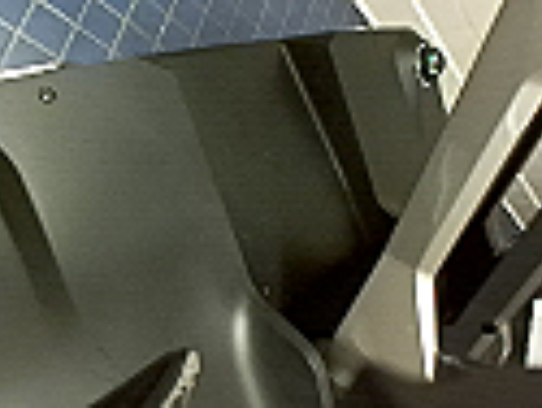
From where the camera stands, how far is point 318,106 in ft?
1.421

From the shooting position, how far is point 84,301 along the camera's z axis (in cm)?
21.7

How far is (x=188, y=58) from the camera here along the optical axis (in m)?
0.366

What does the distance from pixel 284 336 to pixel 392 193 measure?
0.231 meters

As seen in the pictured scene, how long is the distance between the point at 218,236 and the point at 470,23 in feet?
2.930

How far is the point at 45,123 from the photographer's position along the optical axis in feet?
0.718

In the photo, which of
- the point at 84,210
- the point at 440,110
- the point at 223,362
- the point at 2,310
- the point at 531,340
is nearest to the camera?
the point at 2,310

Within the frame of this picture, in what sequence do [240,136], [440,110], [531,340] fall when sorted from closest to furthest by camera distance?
[240,136], [440,110], [531,340]

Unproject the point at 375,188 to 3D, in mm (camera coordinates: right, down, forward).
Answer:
(110, -16, 427)

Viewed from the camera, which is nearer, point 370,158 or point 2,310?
point 2,310

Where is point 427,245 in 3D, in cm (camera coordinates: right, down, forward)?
(9.1, 2.4, 23.5)

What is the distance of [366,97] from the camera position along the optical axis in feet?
1.433

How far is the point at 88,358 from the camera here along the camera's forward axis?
0.706 feet

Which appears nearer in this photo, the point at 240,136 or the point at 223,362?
the point at 223,362

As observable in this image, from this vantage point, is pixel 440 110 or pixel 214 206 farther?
pixel 440 110

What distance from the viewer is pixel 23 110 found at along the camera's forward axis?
0.210 m

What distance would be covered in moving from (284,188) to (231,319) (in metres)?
0.152

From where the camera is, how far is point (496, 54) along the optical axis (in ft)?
0.626

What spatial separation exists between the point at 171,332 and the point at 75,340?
0.061 meters

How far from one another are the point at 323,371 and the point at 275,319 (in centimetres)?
4.8

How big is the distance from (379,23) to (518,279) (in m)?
0.892

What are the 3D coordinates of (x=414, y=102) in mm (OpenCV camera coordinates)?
(175, -125, 497)

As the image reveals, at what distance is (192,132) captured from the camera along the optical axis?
29.6 cm
